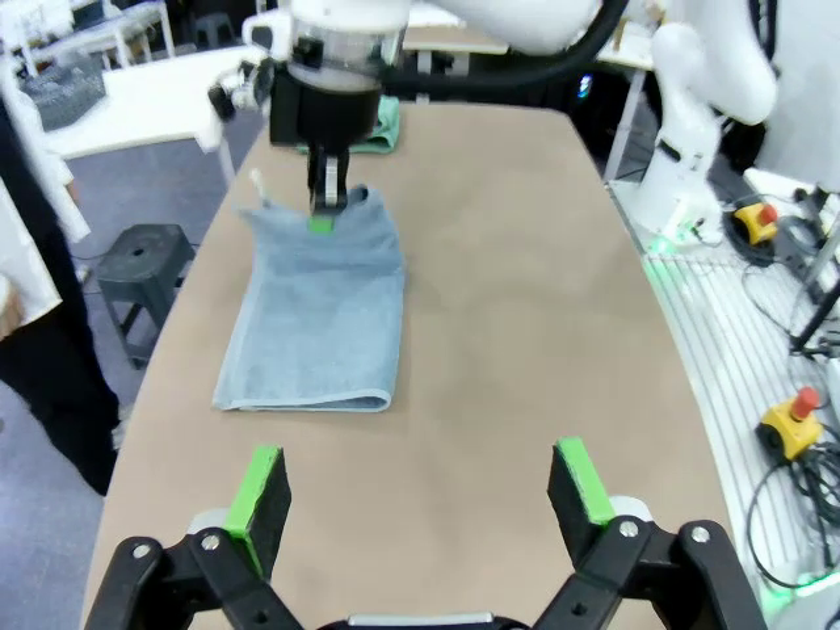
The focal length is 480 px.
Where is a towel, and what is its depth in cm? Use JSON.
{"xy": [313, 347], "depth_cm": 49.0}
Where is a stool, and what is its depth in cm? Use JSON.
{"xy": [208, 25], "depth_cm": 300.4}
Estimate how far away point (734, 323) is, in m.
0.717
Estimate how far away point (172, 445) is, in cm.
41.1
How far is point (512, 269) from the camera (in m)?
0.577
